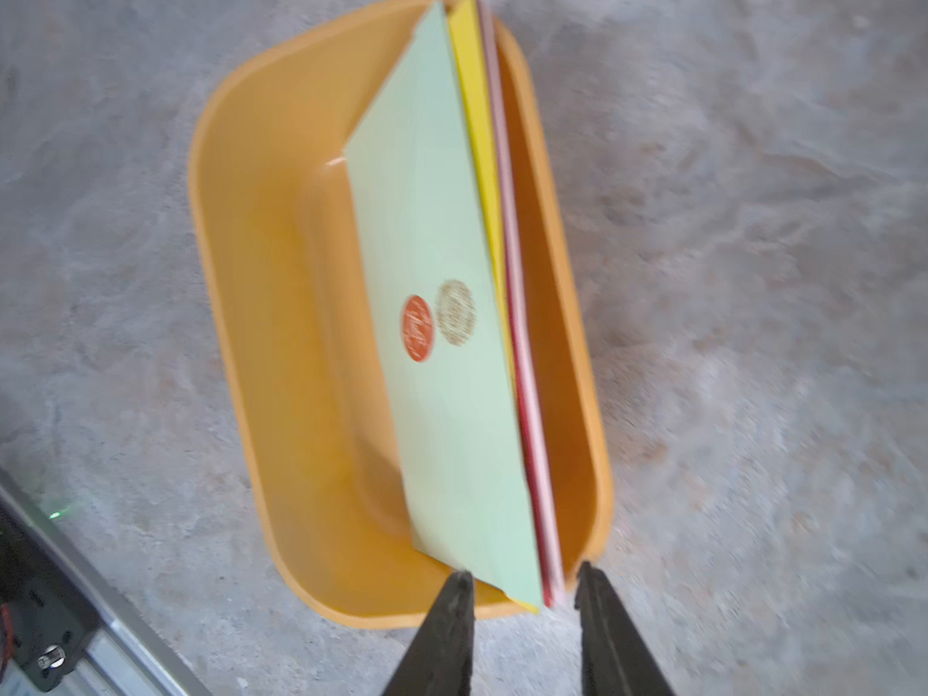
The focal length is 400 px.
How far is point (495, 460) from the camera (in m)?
0.159
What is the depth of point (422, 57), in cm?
16.3
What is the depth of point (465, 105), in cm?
15.1
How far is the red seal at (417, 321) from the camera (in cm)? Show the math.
Actual size ≈ 3.0 cm
Endpoints: (417, 296), (417, 361)
Apparent size = 361 - 296 = 65 px
Distance from the camera = focal length · actual size / apparent size = 400 · 3.0 / 65 = 18.5 cm
